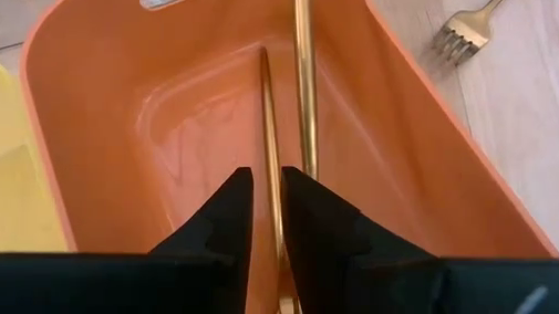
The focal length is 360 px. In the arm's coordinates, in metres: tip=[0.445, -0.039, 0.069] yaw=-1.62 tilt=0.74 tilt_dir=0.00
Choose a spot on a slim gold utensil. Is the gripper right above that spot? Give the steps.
Slim gold utensil: at (463, 37)
Spot straight below the gripper: (260, 214)
Error right in the image ~ 0.117 m
Error up in the image ~ 0.094 m
Image right, in the arm's axes = (cos(yaw), sin(yaw)) = (cos(-1.62), sin(-1.62)) = (-0.049, -0.999)
Image up, in the arm's axes = (-sin(yaw), cos(yaw)) = (0.999, -0.049)
Move = error right * image right + error up * image up = 0.117 * (-0.049, -0.999) + 0.094 * (0.999, -0.049) = (0.088, -0.121) m
Goal = tip + move = (0.445, -0.039) + (0.088, -0.121) = (0.533, -0.160) m
Distance to move = sqrt(0.088**2 + (-0.121)**2) = 0.150 m
Lined up (within 0.02 m)? 0.150 >= 0.02, so no
